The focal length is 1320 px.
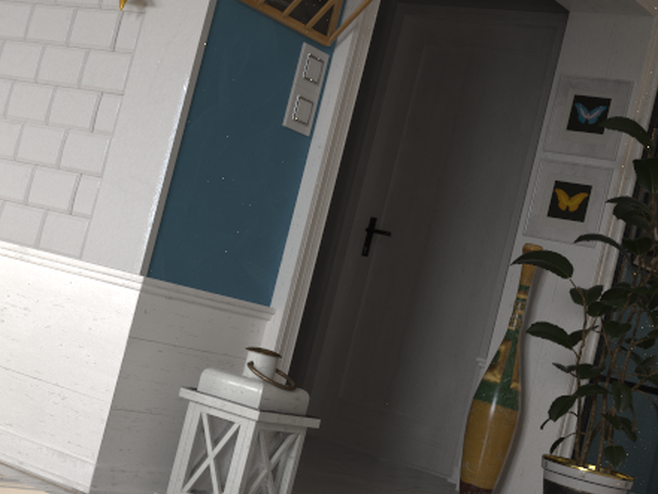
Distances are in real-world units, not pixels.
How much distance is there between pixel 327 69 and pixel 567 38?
225 centimetres

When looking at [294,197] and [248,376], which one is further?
[294,197]

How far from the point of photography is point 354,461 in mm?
6014

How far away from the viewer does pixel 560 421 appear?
18.5ft

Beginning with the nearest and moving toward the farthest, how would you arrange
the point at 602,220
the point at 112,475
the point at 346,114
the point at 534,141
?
the point at 112,475 → the point at 346,114 → the point at 602,220 → the point at 534,141

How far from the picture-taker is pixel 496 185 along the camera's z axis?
6.48 m

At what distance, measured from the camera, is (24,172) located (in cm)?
389

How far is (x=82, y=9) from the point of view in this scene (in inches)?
153

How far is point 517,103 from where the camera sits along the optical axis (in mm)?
6505

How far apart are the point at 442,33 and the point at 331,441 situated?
2170mm

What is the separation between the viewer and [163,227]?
360 cm

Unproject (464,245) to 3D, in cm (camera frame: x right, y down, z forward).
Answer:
(67, -1, 652)

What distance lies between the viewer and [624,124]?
516cm

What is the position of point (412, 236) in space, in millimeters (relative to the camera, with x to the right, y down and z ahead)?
(427, -53, 6713)

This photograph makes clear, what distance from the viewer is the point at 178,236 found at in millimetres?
3656

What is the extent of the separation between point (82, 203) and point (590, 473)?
2.21 meters

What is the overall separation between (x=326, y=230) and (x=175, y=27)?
330cm

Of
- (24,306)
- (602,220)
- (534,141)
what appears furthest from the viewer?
(534,141)

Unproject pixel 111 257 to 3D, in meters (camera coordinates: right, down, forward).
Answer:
(-0.59, 0.03, 3.62)

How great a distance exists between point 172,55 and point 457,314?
3153 millimetres

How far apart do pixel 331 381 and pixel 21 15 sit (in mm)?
3251

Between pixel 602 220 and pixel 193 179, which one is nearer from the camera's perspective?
pixel 193 179
